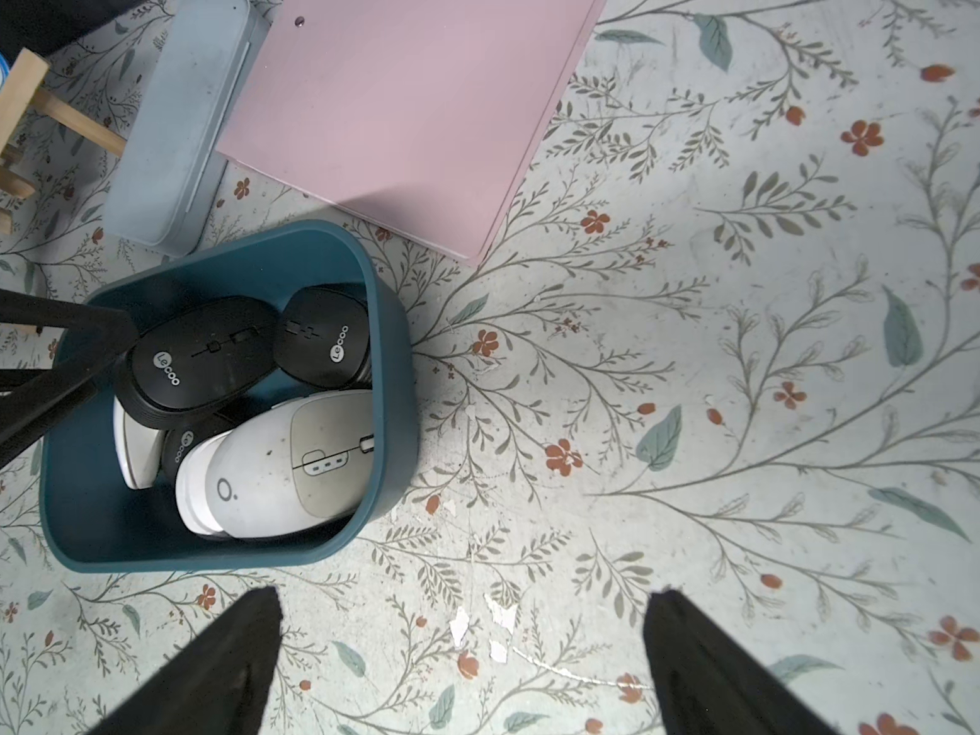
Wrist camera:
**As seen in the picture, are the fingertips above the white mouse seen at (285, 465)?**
no

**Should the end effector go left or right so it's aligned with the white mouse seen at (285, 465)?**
left

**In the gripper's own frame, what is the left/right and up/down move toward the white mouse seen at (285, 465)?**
left 3.5 inches, down 1.7 inches

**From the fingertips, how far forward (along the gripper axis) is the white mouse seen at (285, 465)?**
4.1 inches

